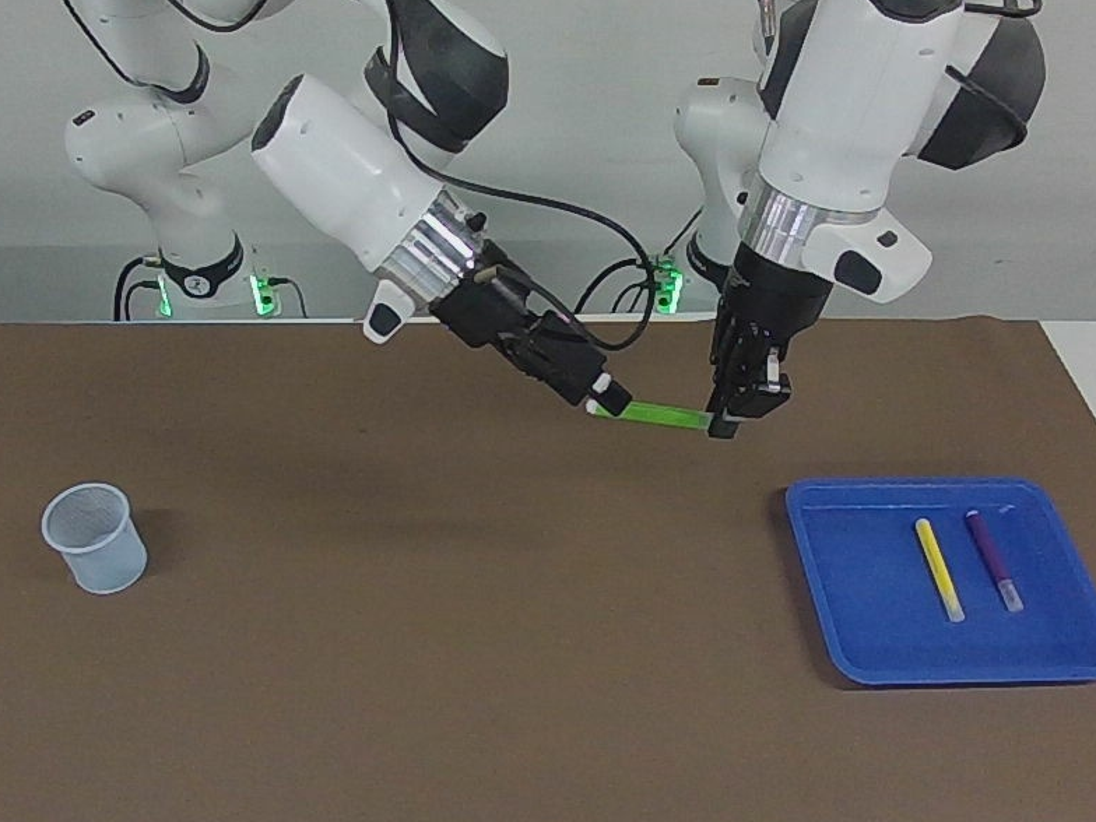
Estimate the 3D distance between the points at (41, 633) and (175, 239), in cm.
58.9
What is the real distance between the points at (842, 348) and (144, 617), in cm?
99.2
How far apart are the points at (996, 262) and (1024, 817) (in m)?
1.603
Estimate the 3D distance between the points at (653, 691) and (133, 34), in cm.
93.0
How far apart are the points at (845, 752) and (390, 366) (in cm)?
73.2
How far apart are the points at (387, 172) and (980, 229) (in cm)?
183.0
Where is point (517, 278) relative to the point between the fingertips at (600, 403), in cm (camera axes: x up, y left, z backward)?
8.9, 7.4, 6.9
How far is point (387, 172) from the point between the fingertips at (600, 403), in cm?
25.7
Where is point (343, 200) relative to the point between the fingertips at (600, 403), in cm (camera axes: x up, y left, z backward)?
13.4, 20.2, 11.6
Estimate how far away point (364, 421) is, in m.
1.136
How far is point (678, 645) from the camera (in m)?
0.960
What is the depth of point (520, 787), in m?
0.864
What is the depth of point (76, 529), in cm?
98.1
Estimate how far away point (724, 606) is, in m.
0.987
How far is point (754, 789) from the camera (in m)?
0.866
